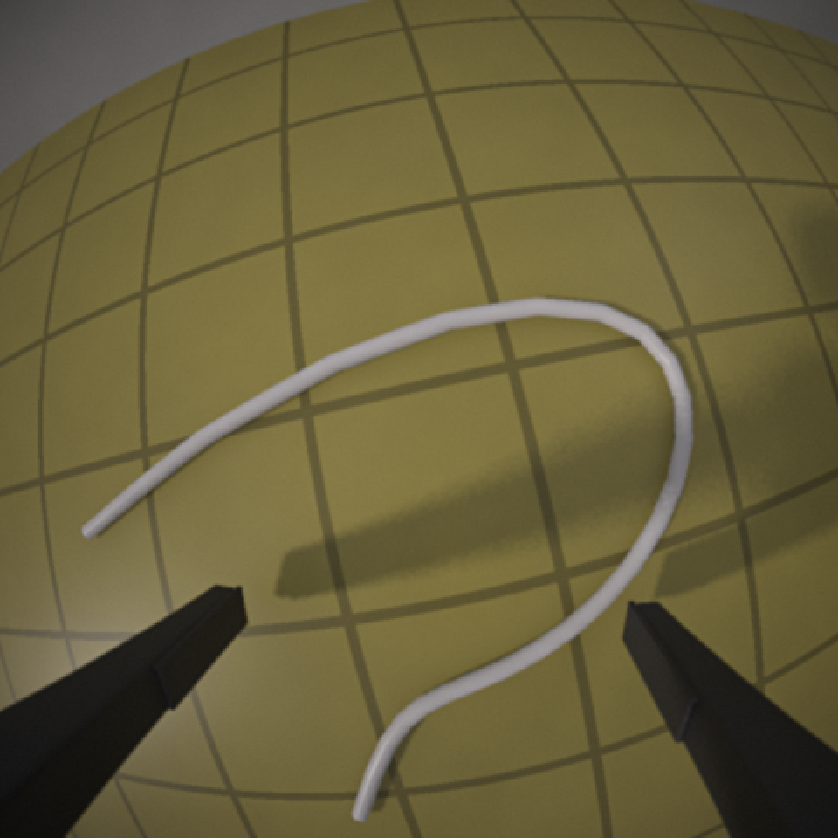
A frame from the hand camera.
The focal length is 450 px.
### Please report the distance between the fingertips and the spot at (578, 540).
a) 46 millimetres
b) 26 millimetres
a

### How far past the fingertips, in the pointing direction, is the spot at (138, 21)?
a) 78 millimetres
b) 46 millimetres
b

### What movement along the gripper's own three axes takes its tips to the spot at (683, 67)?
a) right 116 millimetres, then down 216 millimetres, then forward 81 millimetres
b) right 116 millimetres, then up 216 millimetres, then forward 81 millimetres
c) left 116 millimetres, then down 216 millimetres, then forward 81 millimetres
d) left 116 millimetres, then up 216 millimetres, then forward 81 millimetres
b

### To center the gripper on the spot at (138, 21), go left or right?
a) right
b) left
b

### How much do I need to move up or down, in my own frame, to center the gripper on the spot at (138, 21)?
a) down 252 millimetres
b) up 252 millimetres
b

